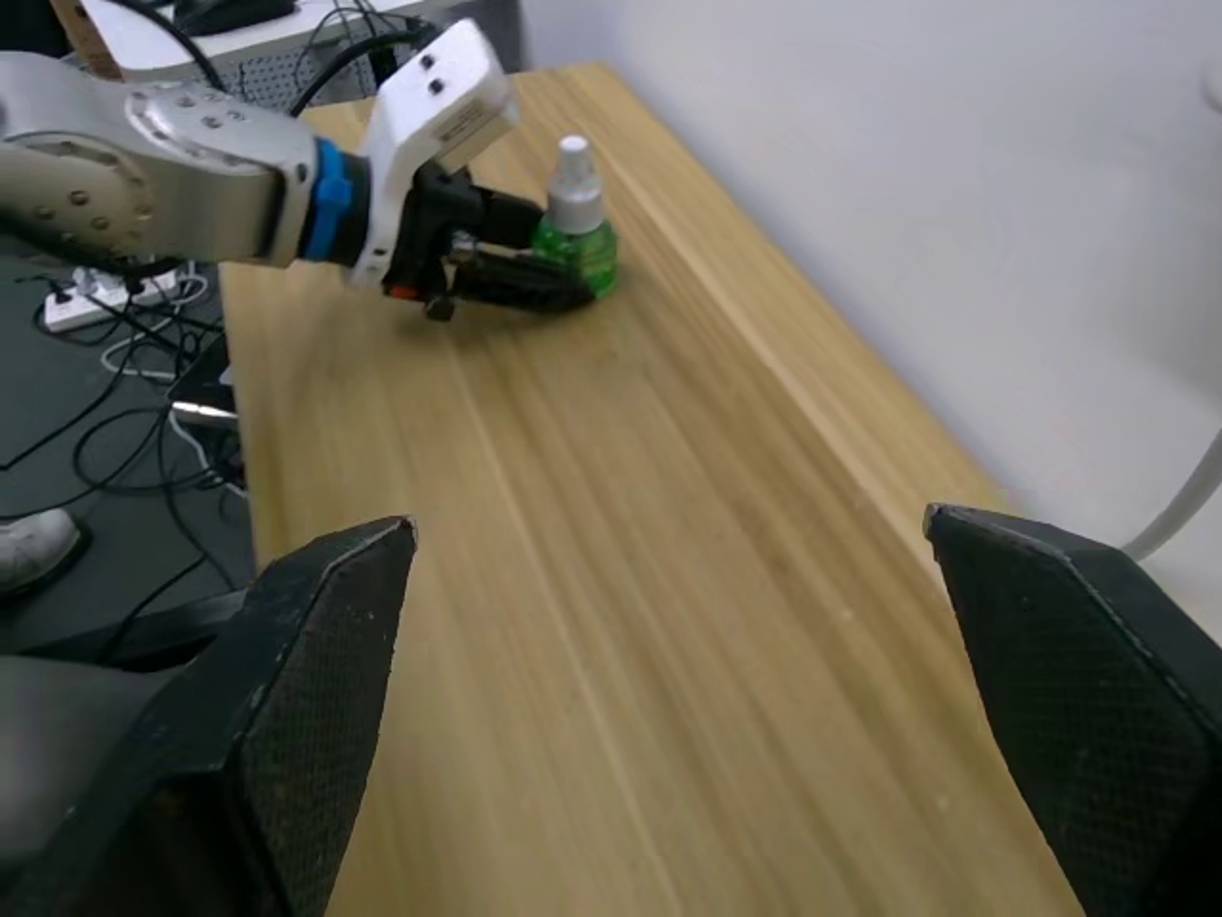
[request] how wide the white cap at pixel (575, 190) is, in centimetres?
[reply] 2.5 centimetres, roughly.
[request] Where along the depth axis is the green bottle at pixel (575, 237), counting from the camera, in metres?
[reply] The green bottle at pixel (575, 237) sits about 0.359 metres away.
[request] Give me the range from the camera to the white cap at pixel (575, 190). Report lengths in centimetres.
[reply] About 34.5 centimetres.
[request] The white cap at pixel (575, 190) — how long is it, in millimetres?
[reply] It's about 43 millimetres long.
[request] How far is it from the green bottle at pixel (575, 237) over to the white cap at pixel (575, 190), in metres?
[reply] It comes to 0.023 metres.
